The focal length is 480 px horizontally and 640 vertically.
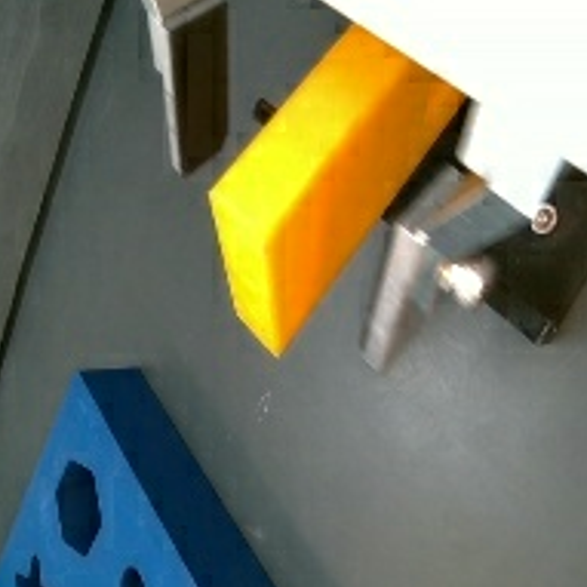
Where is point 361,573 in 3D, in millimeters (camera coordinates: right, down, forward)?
(34, 106, 241)

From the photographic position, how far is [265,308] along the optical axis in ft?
0.467

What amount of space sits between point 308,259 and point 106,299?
0.800 ft

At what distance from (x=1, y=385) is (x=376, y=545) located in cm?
34.5

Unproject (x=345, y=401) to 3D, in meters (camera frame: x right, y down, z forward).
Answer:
(0.027, 0.042, 0.250)

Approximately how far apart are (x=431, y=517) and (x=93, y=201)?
0.281 metres

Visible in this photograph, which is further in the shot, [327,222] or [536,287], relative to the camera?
[536,287]

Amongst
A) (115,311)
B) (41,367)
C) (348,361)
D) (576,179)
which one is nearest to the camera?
(576,179)

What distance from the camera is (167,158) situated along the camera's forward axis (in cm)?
31.8

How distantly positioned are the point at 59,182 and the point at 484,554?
1.146 feet

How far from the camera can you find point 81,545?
27.7 centimetres

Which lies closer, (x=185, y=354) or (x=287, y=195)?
(x=287, y=195)

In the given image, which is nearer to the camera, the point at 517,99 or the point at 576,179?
the point at 517,99

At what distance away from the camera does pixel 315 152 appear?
0.416 feet

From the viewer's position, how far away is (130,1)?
342mm

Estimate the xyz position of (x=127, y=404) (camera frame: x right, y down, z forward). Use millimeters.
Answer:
(-103, 51, 288)

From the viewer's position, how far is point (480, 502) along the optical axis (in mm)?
217

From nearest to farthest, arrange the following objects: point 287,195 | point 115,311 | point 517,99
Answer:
point 517,99 < point 287,195 < point 115,311

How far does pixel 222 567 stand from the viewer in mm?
247

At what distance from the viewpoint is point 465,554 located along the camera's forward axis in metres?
0.219

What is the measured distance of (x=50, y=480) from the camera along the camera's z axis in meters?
0.286

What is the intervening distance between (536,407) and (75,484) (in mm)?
262

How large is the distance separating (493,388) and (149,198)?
0.229 meters
